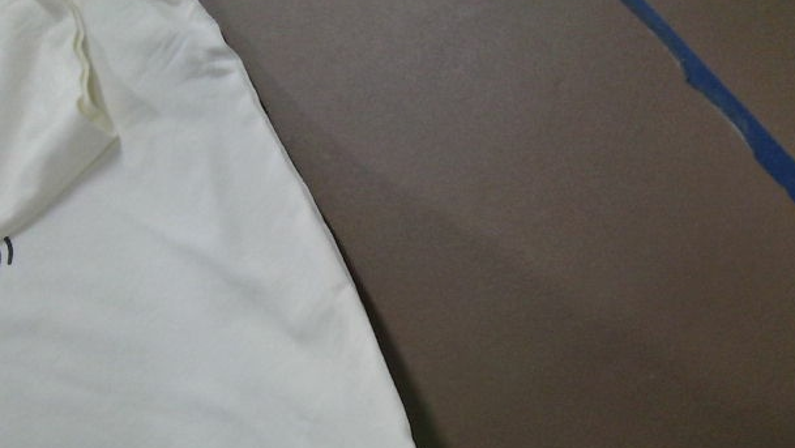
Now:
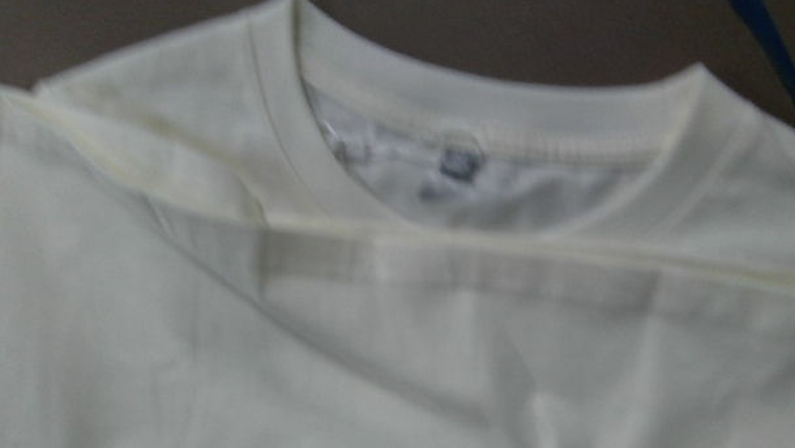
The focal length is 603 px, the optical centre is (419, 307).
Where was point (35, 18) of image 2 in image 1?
out of view
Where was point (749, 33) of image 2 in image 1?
out of view
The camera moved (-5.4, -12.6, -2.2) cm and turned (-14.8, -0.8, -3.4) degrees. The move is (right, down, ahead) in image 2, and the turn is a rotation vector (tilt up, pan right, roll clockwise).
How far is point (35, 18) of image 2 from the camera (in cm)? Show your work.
Same point in image 1: out of view, so can't triangulate
Depth ≈ 28.8 cm
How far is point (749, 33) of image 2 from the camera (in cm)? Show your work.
Same point in image 1: out of view, so can't triangulate
Depth ≈ 23.0 cm
